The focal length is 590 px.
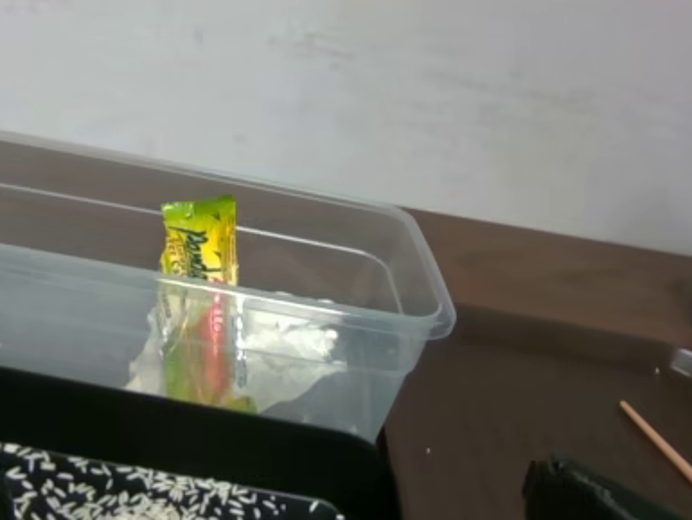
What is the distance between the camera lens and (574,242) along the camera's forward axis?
2.250 ft

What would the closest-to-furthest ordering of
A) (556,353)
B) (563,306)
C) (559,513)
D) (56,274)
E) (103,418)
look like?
(559,513), (56,274), (103,418), (556,353), (563,306)

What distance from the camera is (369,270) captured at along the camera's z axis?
0.368 m

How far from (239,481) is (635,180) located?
56.9 centimetres

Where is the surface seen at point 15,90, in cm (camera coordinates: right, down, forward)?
(-31.1, -16.0, 51.7)

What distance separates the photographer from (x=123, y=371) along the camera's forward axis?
0.852ft

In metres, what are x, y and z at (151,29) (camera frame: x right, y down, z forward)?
(-0.176, -0.209, 0.516)

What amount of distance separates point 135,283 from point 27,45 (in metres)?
0.394

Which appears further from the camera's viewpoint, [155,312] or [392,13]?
[392,13]

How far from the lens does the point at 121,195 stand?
1.130 feet

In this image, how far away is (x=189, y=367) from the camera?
10.26 inches

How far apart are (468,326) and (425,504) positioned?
0.182 meters

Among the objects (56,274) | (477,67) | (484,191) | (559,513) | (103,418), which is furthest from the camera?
(484,191)

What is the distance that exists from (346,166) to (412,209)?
0.292 feet

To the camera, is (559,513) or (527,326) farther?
(527,326)

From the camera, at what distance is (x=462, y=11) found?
0.558m

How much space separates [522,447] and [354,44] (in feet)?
1.243

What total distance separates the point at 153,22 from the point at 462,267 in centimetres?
35.8

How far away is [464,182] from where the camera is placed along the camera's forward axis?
642 mm

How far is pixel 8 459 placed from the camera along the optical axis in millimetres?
250

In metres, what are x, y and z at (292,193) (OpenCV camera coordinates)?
(-0.034, -0.040, 0.354)

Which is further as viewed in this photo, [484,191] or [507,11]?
[484,191]

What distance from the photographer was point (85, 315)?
0.792ft
